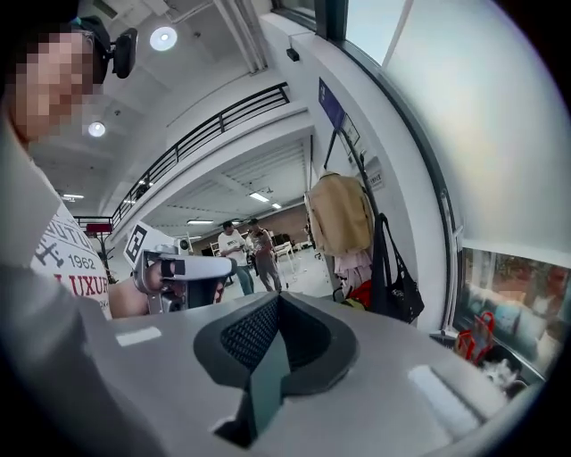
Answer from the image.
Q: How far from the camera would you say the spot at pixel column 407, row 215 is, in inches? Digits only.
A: 30.8
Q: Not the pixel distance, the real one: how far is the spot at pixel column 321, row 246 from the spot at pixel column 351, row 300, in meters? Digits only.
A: 0.661
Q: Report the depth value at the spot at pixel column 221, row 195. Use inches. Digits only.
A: 178.1
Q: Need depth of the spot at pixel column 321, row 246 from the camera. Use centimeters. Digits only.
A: 152.1
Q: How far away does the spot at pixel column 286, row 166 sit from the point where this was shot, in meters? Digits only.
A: 4.139
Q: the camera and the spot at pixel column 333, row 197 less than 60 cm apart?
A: no
